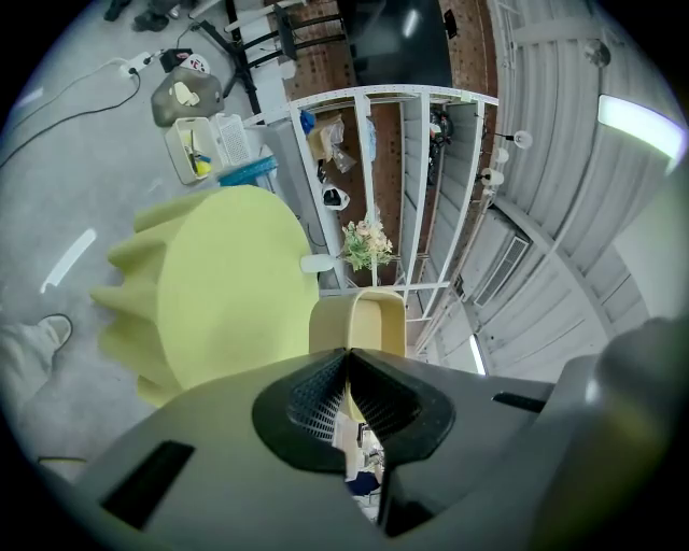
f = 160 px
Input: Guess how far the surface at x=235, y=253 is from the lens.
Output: 0.281 m
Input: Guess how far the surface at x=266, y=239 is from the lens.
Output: 0.387 m
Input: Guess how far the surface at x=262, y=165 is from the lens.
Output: 1.010 m
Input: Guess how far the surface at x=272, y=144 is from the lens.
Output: 1.289 m
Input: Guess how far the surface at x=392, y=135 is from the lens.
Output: 1.381 m
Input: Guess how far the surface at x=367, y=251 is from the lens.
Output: 0.506 m
